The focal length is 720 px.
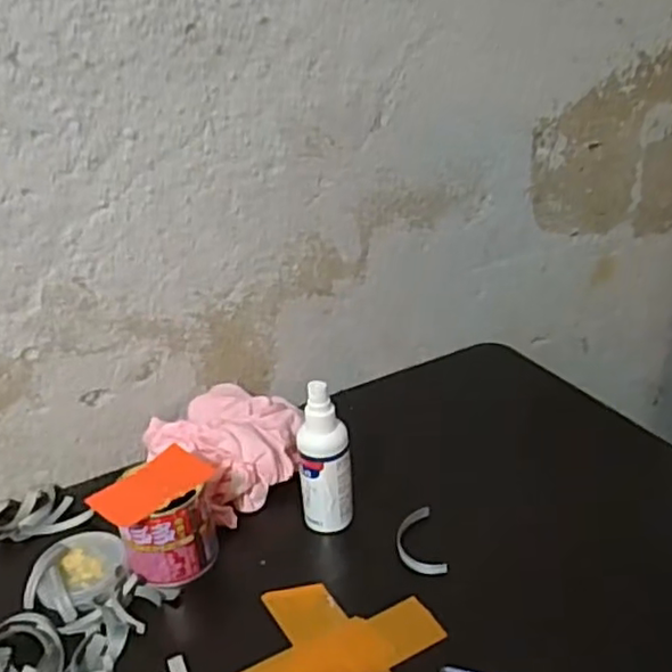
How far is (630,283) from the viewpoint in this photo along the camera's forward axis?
0.94 metres

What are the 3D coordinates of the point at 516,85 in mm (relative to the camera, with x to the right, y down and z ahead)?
(181, -248, 722)

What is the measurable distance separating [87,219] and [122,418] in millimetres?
177

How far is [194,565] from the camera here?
1.736 ft

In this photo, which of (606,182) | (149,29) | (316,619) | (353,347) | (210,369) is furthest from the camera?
(606,182)

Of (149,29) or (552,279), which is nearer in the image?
(149,29)

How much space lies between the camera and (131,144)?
0.57 m

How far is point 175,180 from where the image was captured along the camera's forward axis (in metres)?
0.60

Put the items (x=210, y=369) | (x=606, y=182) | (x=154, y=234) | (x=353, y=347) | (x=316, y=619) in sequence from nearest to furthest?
(x=316, y=619) < (x=154, y=234) < (x=210, y=369) < (x=353, y=347) < (x=606, y=182)

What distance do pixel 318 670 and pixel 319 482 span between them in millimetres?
139

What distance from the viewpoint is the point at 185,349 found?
0.66m

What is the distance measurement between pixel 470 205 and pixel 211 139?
0.951 feet

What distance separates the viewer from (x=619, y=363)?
0.98m

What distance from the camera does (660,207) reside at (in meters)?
0.91

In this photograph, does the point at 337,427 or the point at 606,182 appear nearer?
the point at 337,427

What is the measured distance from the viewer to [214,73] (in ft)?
1.91

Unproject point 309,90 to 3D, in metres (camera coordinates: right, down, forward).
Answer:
(-0.020, -0.203, 0.621)

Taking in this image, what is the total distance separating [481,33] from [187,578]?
1.775ft

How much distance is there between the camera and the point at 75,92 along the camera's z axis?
21.32 inches

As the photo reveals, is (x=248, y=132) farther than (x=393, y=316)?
No

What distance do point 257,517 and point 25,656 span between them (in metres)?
0.19

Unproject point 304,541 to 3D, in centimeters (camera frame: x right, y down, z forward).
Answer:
(-2.5, 16.9, 58.1)

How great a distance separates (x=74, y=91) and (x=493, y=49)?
1.245 ft
